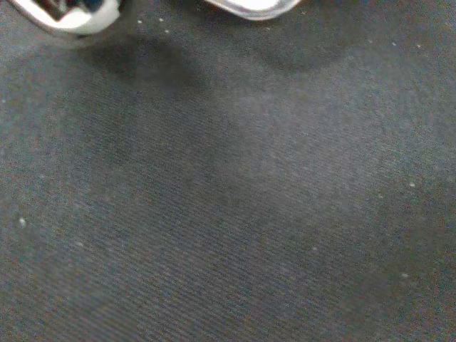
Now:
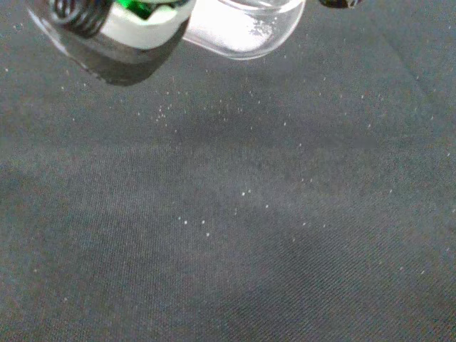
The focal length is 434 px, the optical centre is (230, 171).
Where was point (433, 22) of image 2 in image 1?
out of view
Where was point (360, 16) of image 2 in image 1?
out of view
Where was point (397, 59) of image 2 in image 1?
out of view
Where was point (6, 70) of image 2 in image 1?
out of view
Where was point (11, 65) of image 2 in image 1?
out of view
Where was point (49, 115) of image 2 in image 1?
out of view
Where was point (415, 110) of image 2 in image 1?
out of view
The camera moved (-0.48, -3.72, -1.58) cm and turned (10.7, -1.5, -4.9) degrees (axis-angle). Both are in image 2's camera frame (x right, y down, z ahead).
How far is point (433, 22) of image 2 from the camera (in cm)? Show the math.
Match in image 1: out of view, so can't triangulate
Depth by eye ≈ 26.9 cm
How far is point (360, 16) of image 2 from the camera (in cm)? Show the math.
Match in image 1: out of view, so can't triangulate
Depth by eye ≈ 27.1 cm
